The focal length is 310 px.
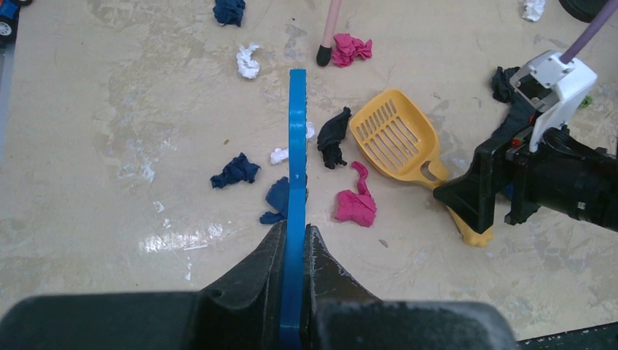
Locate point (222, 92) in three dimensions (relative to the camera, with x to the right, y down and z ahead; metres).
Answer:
(-0.121, -0.113, 0.414)

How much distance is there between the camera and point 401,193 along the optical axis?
419mm

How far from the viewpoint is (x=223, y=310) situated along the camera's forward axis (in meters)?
0.04

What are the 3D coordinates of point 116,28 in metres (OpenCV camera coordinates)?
(-0.262, -0.199, 0.412)

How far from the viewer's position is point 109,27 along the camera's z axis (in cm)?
41.1

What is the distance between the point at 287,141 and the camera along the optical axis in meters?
0.41

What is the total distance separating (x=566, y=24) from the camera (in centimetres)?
55.6

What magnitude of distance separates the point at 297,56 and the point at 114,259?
1.131 feet

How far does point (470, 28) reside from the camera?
1.692 ft

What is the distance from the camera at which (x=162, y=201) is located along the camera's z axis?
0.37m

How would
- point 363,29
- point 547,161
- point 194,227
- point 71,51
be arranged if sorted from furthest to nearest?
point 363,29 → point 71,51 → point 194,227 → point 547,161

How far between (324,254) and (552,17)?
695 mm

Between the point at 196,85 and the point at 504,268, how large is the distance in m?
0.48

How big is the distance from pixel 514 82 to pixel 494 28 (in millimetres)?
339

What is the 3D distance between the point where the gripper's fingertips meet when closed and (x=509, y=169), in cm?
24.3

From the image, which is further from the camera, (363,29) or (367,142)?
(363,29)

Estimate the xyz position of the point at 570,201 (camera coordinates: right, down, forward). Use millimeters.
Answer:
(218, 20, 262)

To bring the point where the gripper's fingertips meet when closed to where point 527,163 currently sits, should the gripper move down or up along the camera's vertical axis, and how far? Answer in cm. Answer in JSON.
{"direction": "up", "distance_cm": 3.7}

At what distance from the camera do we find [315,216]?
39.2 cm

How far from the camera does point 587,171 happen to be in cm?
25.4

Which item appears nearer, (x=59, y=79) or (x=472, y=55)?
(x=59, y=79)

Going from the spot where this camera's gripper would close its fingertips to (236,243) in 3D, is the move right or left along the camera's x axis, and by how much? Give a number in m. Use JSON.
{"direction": "left", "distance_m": 0.083}

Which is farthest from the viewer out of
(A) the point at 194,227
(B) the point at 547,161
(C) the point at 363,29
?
(C) the point at 363,29

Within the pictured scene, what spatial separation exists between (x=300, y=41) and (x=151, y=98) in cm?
21.9

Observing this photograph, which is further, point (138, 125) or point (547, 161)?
point (138, 125)

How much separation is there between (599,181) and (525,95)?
0.290 ft

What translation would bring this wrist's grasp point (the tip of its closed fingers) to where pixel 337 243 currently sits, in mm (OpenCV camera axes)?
(38, 57, 240)
